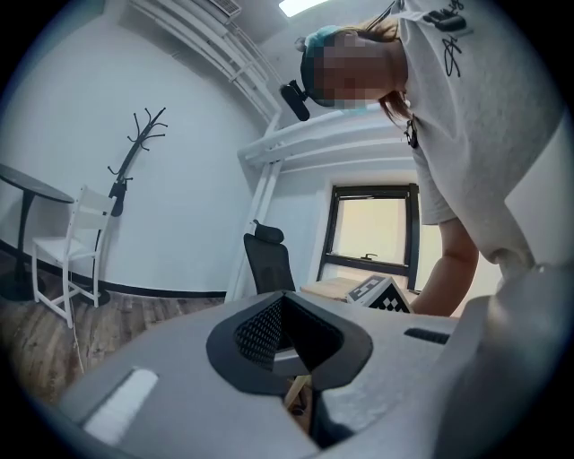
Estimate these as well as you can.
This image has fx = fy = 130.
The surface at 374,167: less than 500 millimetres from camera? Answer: no
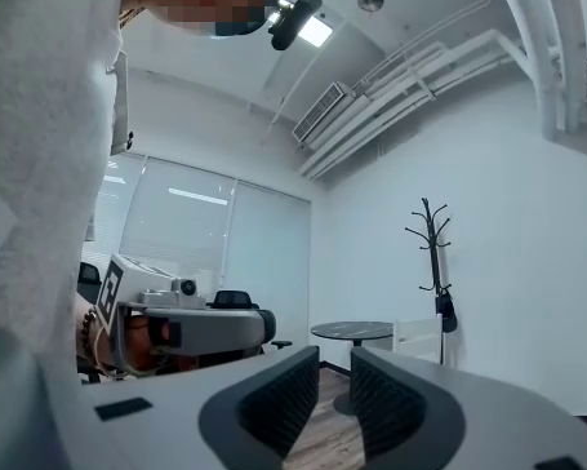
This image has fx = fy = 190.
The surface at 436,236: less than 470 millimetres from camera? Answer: no
